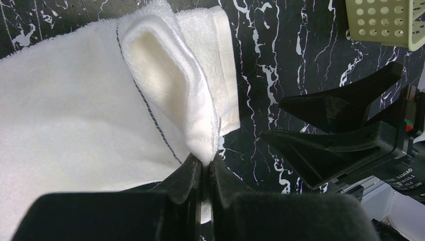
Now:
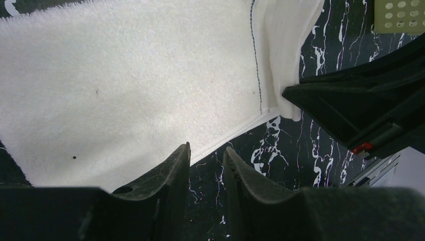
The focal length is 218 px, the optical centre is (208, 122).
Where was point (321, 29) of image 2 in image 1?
[268, 46]
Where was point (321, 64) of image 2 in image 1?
[273, 80]
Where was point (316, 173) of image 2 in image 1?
[284, 185]
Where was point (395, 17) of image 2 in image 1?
[367, 24]
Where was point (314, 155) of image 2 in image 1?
[277, 169]
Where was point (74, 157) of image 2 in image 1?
out of view
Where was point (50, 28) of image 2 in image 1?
out of view
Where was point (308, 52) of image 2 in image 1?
[253, 71]
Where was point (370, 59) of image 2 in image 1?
[349, 67]
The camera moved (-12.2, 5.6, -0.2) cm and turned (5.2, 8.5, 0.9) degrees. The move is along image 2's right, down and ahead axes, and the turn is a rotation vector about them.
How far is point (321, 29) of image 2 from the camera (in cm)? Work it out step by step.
Match in image 1: (268, 46)
Lens distortion: small
Without the rotation = (268, 46) rotated by (-5.2, -8.5, -0.9) degrees = (232, 69)
Shift in x = 232 - 321 = -89 px
Pixels from centre = 232 - 208 = 24 px
Depth = (focal length * move right - pixels from centre * move ahead) / shift = (218 * (-12.2) - 24 * (-0.2)) / (-89) = (-2659.6 - (-4.8)) / (-89) = -2654.8 / (-89) = 29.8 cm
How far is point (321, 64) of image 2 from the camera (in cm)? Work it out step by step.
Match in image 1: (273, 80)
Lens distortion: small
Without the rotation = (273, 80) rotated by (-5.2, -8.5, -0.9) degrees = (238, 101)
Shift in x = 238 - 321 = -83 px
Pixels from centre = 238 - 208 = 30 px
Depth = (focal length * move right - pixels from centre * move ahead) / shift = (218 * (-12.2) - 30 * (-0.2)) / (-83) = (-2659.6 - (-6)) / (-83) = -2653.6 / (-83) = 32.0 cm
